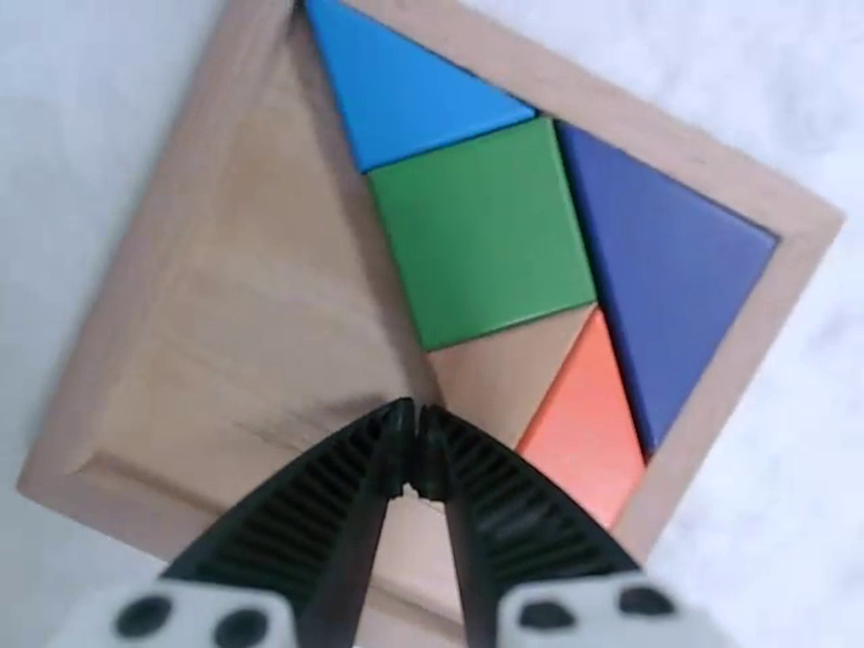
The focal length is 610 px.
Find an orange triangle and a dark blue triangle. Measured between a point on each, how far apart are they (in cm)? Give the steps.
Orange triangle: pixel (587, 432), depth ≈ 12.1 cm
Dark blue triangle: pixel (668, 289), depth ≈ 12.0 cm
Gap across the image ≈ 3.2 cm
Depth gap = 12.1 - 12.0 = 0.1 cm
Distance = √(gap across the image² + depth gap²) = √(3.2² + 0.1²) = 3.2 cm
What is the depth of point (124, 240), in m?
0.125
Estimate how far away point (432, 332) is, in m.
0.120
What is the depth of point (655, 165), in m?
0.118
